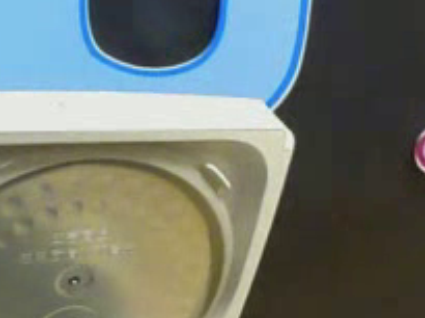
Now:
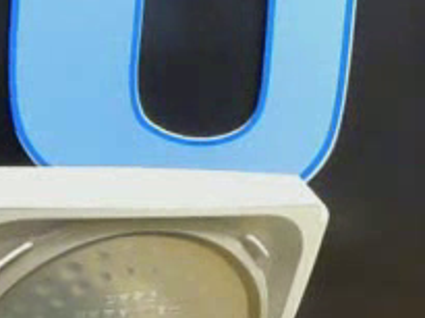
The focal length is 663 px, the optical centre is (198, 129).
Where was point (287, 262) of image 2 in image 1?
[250, 195]
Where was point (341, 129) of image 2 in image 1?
[305, 57]
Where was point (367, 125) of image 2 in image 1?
[333, 55]
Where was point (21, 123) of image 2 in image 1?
out of view
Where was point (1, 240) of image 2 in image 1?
out of view
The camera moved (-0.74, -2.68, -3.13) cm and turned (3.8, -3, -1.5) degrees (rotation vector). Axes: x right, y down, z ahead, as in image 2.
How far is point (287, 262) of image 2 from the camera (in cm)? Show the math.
Same point in image 1: (250, 195)
Lens distortion: too large to triangulate
Estimated depth ≈ 42.1 cm
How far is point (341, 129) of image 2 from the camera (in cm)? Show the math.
Same point in image 1: (305, 57)
Lens distortion: too large to triangulate
Estimated depth ≈ 57.3 cm
